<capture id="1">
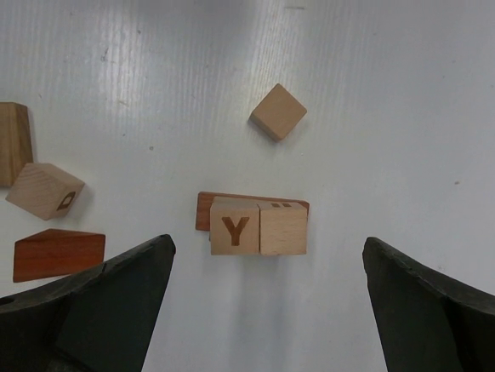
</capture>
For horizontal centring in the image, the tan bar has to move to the right.
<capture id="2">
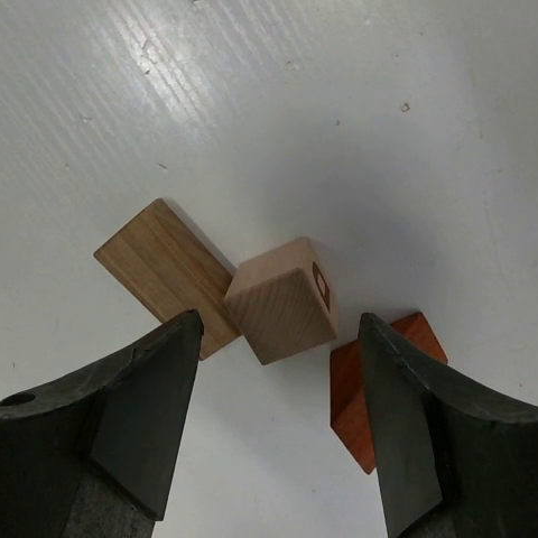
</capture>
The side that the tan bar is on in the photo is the left.
